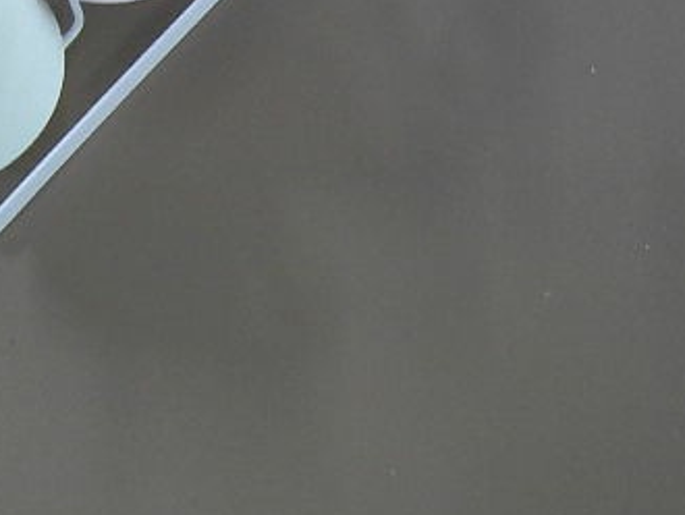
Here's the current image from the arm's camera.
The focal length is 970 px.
Estimate the camera's range to pixel (472, 420). Tell me briefly.
About 14 inches from the camera.
What's the depth of pixel (426, 96) in this frame? Tell me briefly.
15 inches or so.
How far is pixel (426, 96) to pixel (360, 200)? Tell me briefly.
roughly 2 inches
Quick one: depth of pixel (140, 341)? Tell me briefly.
Depth: 14 inches.
